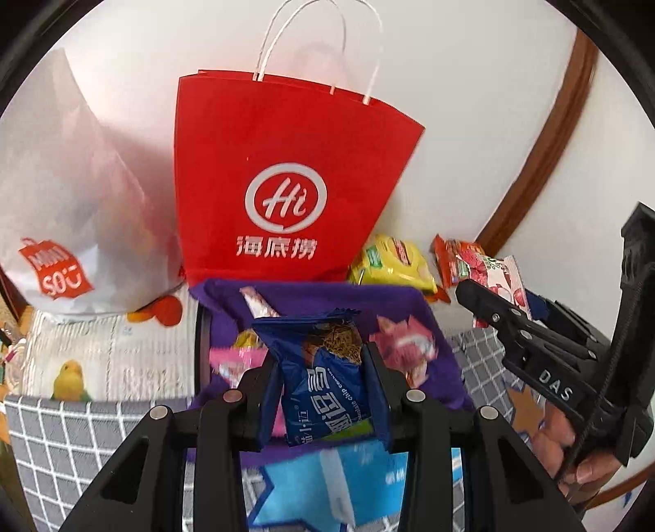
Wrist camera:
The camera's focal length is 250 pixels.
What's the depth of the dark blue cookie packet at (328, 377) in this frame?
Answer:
It's 0.101 metres away.
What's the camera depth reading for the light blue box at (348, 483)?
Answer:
Around 0.175 metres.
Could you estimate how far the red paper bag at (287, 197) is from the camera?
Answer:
I'd estimate 0.244 metres.
